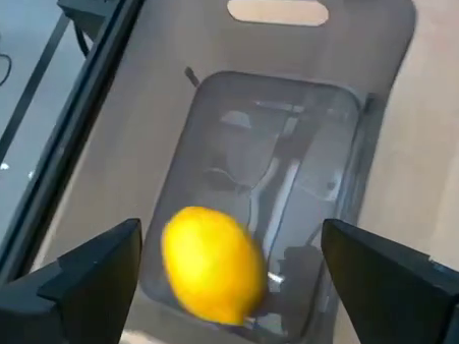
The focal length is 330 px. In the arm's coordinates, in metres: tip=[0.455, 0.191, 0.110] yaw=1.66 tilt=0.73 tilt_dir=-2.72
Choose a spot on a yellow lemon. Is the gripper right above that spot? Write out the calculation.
Yellow lemon: pixel (213, 265)
Where the gripper would land: (266, 263)
Offset right in the picture ≈ -0.019 m
Offset up in the picture ≈ -0.004 m
Picture right, in the arm's axes = (cos(yaw), sin(yaw)) = (cos(1.66), sin(1.66)) = (-0.089, 0.996)
Picture up, in the arm's axes = (-sin(yaw), cos(yaw)) = (-0.996, -0.089)
Move = offset right × picture right + offset up × picture up = -0.019 × (-0.089, 0.996) + (-0.004) × (-0.996, -0.089) = (0.006, -0.019) m
Target = tip + move = (0.455, 0.191) + (0.006, -0.019) = (0.461, 0.172) m
Distance to move = √(0.006² + (-0.019)²) = 0.01992 m
Lined up (within 0.02 m)? 0.01992 < 0.02, so yes
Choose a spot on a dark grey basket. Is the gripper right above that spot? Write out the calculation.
Dark grey basket: pixel (285, 148)
Where the gripper would land: (266, 263)
Offset right in the picture ≈ 0.016 m
Offset up in the picture ≈ 0.073 m
Picture right, in the arm's axes = (cos(yaw), sin(yaw)) = (cos(1.66), sin(1.66)) = (-0.089, 0.996)
Picture up, in the arm's axes = (-sin(yaw), cos(yaw)) = (-0.996, -0.089)
Move = offset right × picture right + offset up × picture up = 0.016 × (-0.089, 0.996) + 0.073 × (-0.996, -0.089) = (-0.074, 0.009) m
Target = tip + move = (0.455, 0.191) + (-0.074, 0.009) = (0.381, 0.200) m
Distance to move = √((-0.074)² + 0.009²) = 0.075 m
Lined up (within 0.02 m)? 0.075 ≥ 0.02, so no
